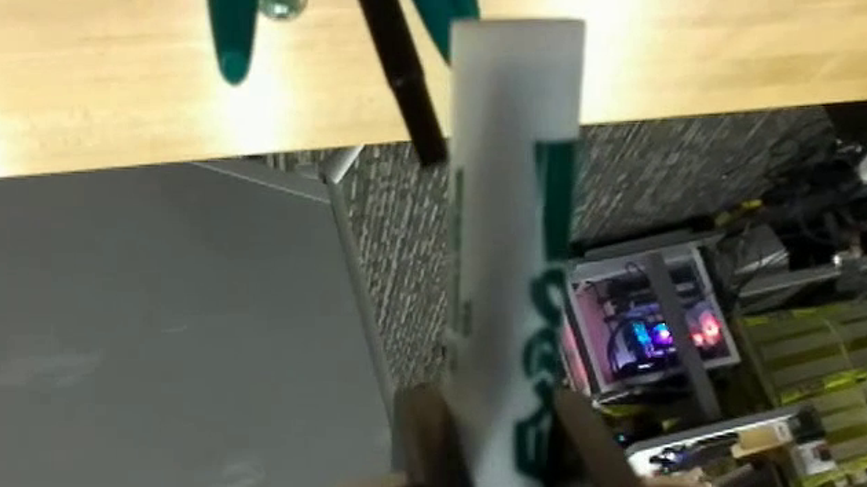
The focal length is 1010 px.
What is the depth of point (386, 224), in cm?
258.7
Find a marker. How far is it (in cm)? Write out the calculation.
Position in the image: (519, 55)
Edge pixels: (450, 303), (562, 305)
Span in pixels = sqrt((562 - 450)^2 + (305 - 303)^2) = 112 px
Physical span: about 1.6 cm
Depth = focal length * physical span / span in pixels = 1010 * 1.6 / 112 = 14.4 cm
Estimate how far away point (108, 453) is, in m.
1.317
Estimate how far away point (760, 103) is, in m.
0.531
